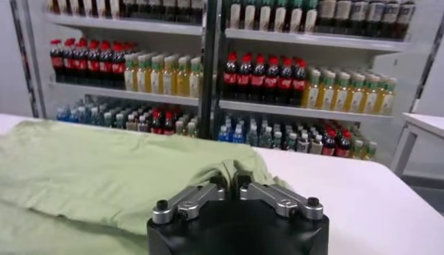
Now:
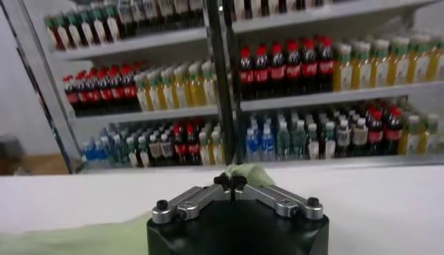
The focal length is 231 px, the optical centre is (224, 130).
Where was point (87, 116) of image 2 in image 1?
[68, 83]
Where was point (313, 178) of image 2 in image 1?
[268, 155]
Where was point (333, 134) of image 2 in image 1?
[294, 143]
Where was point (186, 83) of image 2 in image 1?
[173, 72]
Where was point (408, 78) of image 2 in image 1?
[360, 108]
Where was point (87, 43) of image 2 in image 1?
[85, 12]
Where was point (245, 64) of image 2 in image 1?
[230, 67]
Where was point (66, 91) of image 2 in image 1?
[52, 53]
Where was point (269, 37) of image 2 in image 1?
[256, 48]
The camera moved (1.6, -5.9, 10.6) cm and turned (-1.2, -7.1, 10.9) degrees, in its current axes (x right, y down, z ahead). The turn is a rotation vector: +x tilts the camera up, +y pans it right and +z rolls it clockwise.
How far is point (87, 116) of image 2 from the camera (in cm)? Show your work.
Match in image 1: (68, 83)
Lens distortion: small
Corrected for the turn = (68, 83) rotated by (1.2, 7.1, -10.9) degrees = (100, 107)
Disparity in x = 100 - 87 = 13 px
Pixels from centre = 100 - 224 = -124 px
Depth = (focal length * move right - pixels from centre * move ahead) / disparity = (231 * 1.6 - (-124) * 10.6) / 13 = (369.6 - (-1314.4)) / 13 = 1684 / 13 = 129.5 cm
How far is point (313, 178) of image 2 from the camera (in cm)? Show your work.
Match in image 1: (268, 155)
Lens distortion: small
Corrected for the turn = (268, 155) rotated by (1.2, 7.1, -10.9) degrees = (302, 139)
Disparity in y = 139 - 178 = -39 px
Pixels from centre = 139 - 130 = 9 px
Depth = (focal length * move down - pixels from centre * move ahead) / disparity = (231 * (-5.9) - 9 * 10.6) / (-39) = (-1362.9 - 95.4) / (-39) = -1458.3 / (-39) = 37.4 cm
